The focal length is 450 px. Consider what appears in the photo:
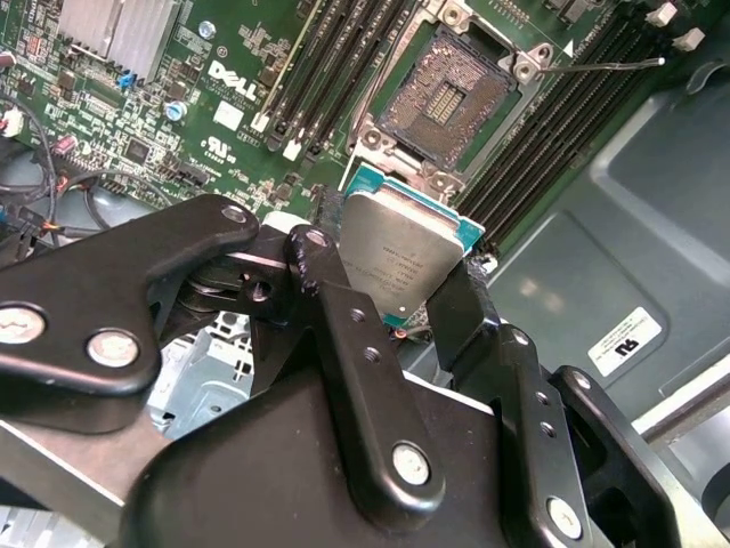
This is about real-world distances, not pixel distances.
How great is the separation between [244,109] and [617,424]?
223 mm

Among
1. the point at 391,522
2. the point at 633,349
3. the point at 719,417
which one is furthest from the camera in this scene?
the point at 719,417

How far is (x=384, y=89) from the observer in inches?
9.28

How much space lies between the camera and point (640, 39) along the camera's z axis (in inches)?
8.79

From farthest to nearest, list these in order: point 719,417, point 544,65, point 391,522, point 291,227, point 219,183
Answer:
point 719,417
point 219,183
point 544,65
point 291,227
point 391,522

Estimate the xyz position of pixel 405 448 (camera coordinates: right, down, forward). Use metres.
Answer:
(0.006, 0.025, 0.064)

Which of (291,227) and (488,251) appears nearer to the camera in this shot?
(291,227)

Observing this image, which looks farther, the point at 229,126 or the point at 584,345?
the point at 229,126

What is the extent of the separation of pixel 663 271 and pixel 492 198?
103 mm

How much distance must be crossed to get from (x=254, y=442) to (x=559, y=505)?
47 mm

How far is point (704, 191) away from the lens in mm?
191

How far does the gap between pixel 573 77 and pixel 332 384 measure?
0.755ft

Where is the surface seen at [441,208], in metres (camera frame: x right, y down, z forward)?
(0.026, -0.021, 0.151)

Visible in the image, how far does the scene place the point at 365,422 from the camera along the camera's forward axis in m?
0.07

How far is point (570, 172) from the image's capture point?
0.26m

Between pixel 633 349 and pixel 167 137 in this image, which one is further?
pixel 167 137

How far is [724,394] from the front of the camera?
145 millimetres

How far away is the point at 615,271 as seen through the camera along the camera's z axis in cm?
20.8

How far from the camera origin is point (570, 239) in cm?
24.6

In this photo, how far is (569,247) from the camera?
0.801 ft

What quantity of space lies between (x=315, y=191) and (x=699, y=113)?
0.651 feet

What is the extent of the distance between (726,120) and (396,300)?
0.17 meters

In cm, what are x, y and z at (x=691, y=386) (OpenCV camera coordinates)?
(10.9, 3.8, 14.8)
